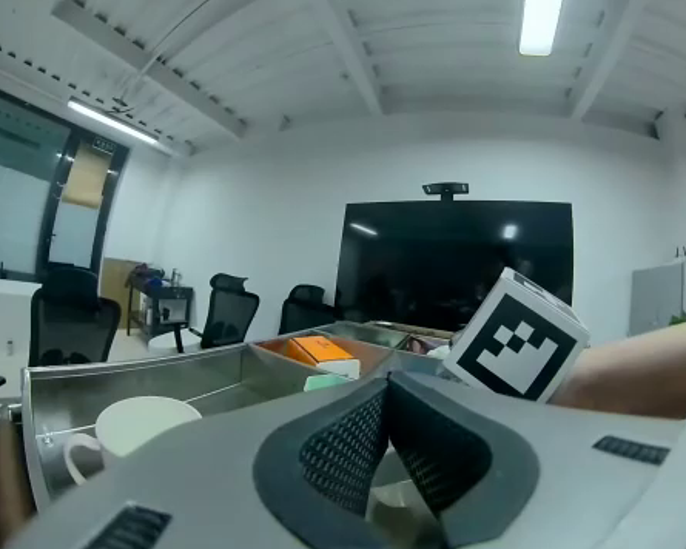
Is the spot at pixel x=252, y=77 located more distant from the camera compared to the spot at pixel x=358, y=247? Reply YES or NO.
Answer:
YES
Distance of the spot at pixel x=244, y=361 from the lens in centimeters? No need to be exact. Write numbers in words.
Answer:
forty centimetres
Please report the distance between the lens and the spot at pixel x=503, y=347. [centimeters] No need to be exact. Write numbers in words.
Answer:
eleven centimetres
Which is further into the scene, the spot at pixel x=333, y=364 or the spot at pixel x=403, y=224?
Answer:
the spot at pixel x=403, y=224
